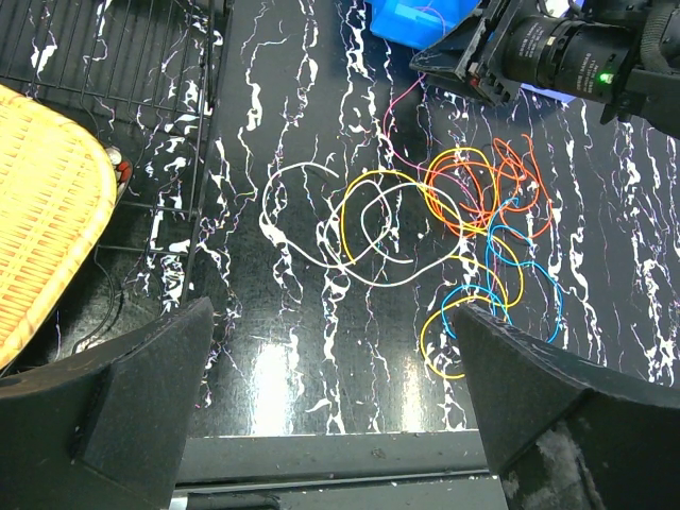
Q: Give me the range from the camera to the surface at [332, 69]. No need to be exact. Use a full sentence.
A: Measured from the camera, the surface at [332, 69] is 0.45 meters away.
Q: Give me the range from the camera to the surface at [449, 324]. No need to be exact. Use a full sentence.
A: Measured from the camera, the surface at [449, 324] is 0.43 meters away.
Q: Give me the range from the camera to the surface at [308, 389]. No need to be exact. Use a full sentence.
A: Measured from the camera, the surface at [308, 389] is 0.36 meters away.
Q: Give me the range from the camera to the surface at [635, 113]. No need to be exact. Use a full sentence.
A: Measured from the camera, the surface at [635, 113] is 0.31 meters away.
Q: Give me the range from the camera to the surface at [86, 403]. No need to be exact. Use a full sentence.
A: Measured from the camera, the surface at [86, 403] is 0.07 meters away.
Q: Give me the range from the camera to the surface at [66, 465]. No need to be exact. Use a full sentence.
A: Measured from the camera, the surface at [66, 465] is 0.07 meters away.
